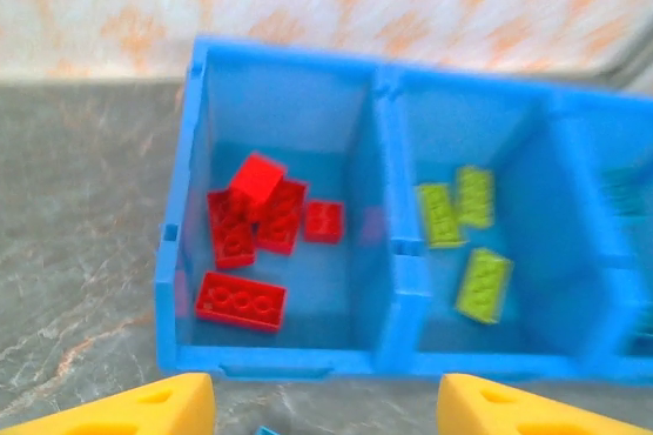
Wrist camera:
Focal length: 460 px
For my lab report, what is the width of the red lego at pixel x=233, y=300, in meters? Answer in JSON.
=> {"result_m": 0.034}
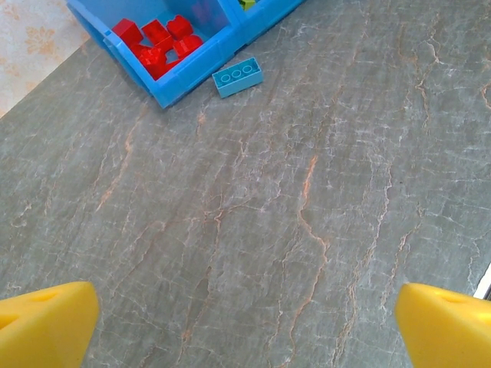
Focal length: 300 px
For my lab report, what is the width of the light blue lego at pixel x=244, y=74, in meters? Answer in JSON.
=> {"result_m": 0.037}
